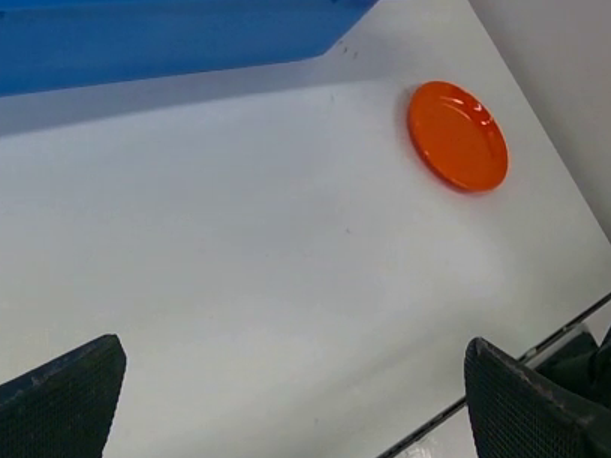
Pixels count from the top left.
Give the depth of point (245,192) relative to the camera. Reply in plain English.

Point (245,192) is at a depth of 53.9 cm.

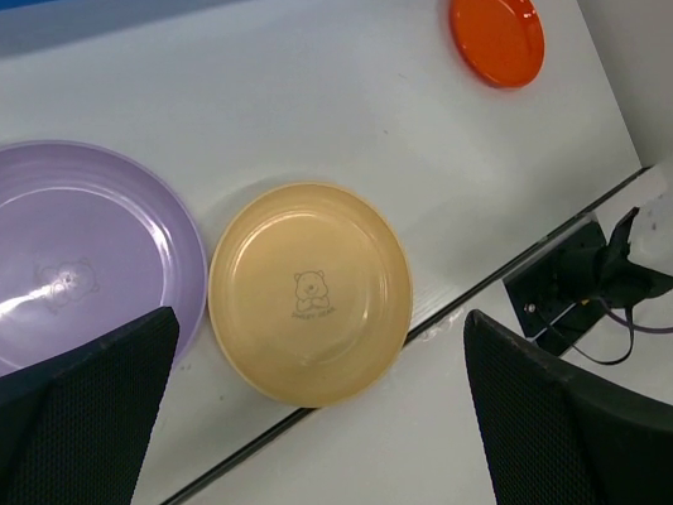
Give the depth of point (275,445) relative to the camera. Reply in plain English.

Point (275,445) is at a depth of 42.4 cm.

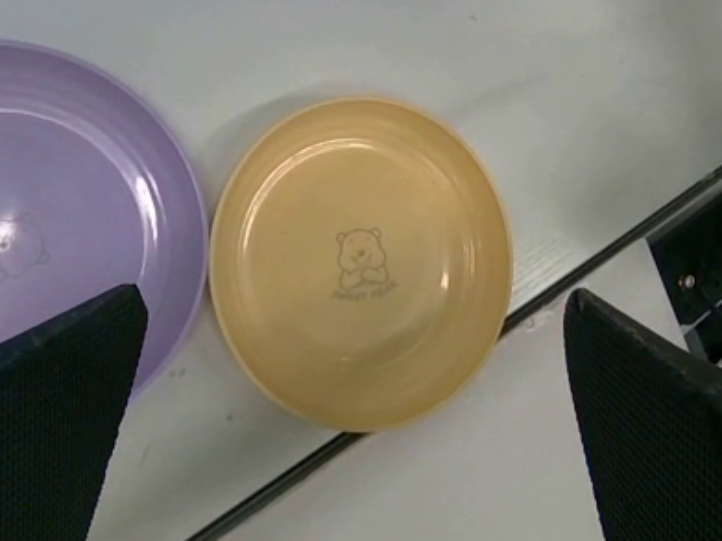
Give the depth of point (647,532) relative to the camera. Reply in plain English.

Point (647,532) is at a depth of 10.2 cm.

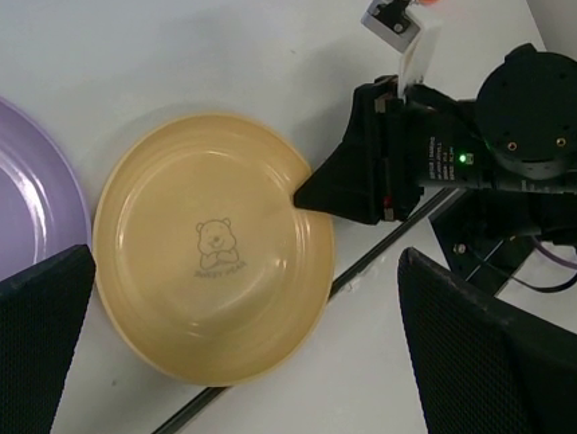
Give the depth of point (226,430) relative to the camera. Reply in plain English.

Point (226,430) is at a depth of 39.4 cm.

